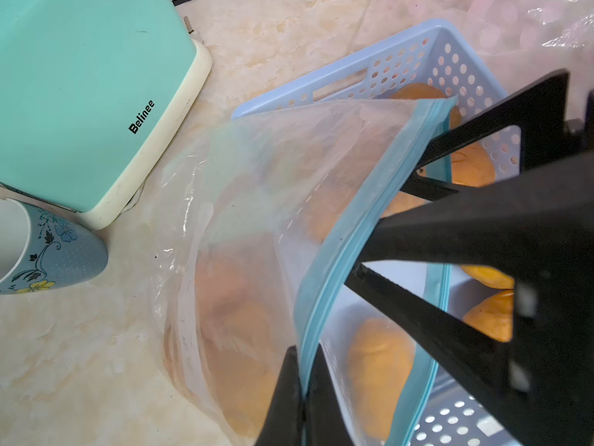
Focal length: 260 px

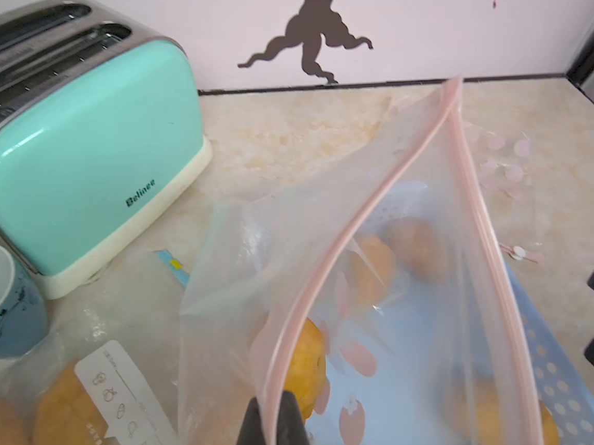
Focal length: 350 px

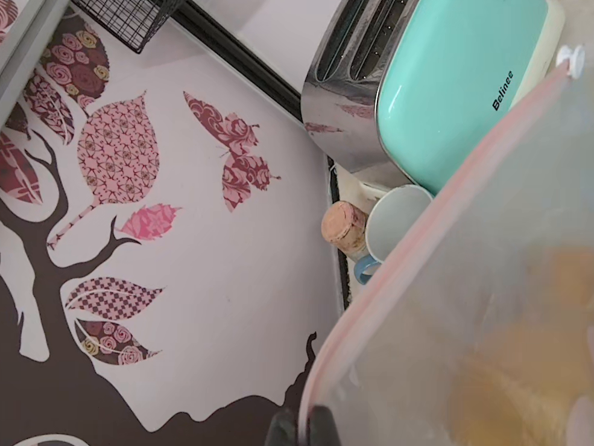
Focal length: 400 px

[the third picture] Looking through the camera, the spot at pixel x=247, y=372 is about 452mm away.
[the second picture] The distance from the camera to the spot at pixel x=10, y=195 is 258mm.
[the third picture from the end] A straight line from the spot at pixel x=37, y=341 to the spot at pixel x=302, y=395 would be 398mm long.
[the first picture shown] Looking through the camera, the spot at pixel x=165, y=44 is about 297mm away.
